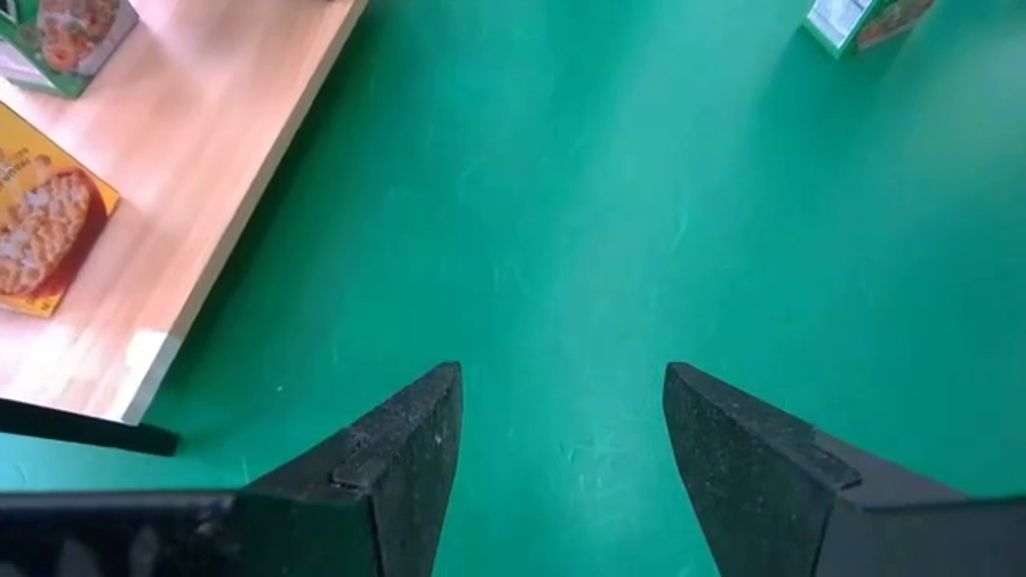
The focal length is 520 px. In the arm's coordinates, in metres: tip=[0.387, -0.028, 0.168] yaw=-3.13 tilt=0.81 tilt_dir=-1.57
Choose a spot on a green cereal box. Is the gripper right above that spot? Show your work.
Green cereal box: pixel (850, 24)
Where the gripper would land: (536, 481)
Error right in the image: about 0.217 m
Error up in the image: about 0.287 m
Image right, in the arm's axes = (cos(yaw), sin(yaw)) = (cos(-3.13), sin(-3.13)) = (-1.000, -0.012)
Image up, in the arm's axes = (-sin(yaw), cos(yaw)) = (0.012, -1.000)
Move = error right * image right + error up * image up = 0.217 * (-1.000, -0.012) + 0.287 * (0.012, -1.000) = (-0.214, -0.290) m
Goal = tip + move = (0.387, -0.028) + (-0.214, -0.290) = (0.173, -0.318) m
Length of the move = sqrt((-0.214)^2 + (-0.290)^2) = 0.360 m
Lined up (within 0.02 m)? 0.360 >= 0.02, so no
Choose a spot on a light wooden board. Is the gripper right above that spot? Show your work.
Light wooden board: pixel (180, 125)
Where the gripper would land: (536, 481)
Error right in the image: about -0.203 m
Error up in the image: about 0.185 m
Image right, in the arm's axes = (cos(yaw), sin(yaw)) = (cos(-3.13), sin(-3.13)) = (-1.000, -0.012)
Image up, in the arm's axes = (-sin(yaw), cos(yaw)) = (0.012, -1.000)
Move = error right * image right + error up * image up = -0.203 * (-1.000, -0.012) + 0.185 * (0.012, -1.000) = (0.205, -0.183) m
Goal = tip + move = (0.387, -0.028) + (0.205, -0.183) = (0.592, -0.211) m
Length of the move = sqrt(0.205^2 + (-0.183)^2) = 0.275 m
Lined up (within 0.02 m)? 0.275 >= 0.02, so no
